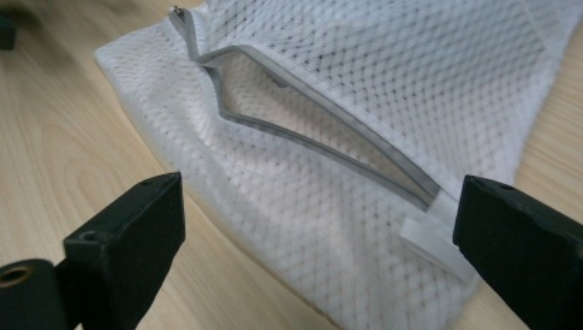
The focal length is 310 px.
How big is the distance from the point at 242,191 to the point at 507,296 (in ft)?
0.379

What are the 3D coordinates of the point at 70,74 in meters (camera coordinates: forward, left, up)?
(0.215, 0.158, 0.065)

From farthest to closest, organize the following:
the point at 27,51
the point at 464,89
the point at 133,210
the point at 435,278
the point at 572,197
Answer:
the point at 27,51, the point at 464,89, the point at 572,197, the point at 435,278, the point at 133,210

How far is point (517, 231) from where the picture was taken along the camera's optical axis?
71mm

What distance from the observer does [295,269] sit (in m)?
0.139

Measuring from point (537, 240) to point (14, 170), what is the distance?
0.772 ft

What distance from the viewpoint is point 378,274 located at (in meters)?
0.135

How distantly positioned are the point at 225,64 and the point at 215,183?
0.082 meters

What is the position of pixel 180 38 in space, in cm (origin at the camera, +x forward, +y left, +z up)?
(23.2, 8.5, 9.6)

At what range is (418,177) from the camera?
5.97 inches

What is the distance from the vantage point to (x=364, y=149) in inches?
6.35

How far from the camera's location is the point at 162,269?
77 millimetres

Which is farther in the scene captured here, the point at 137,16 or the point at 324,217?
the point at 137,16

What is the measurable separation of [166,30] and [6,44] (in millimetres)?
100

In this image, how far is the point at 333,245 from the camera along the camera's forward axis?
0.143 meters

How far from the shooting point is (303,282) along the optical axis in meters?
0.136

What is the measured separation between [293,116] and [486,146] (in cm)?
10.9

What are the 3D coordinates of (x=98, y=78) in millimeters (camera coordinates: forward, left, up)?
(212, 135, 61)

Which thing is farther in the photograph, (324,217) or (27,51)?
(27,51)

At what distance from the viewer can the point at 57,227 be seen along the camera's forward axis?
15.3 cm

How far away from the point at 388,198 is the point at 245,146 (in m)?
0.080

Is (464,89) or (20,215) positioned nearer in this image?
(20,215)

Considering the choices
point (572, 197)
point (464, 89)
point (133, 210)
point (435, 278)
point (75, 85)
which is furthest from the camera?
point (75, 85)
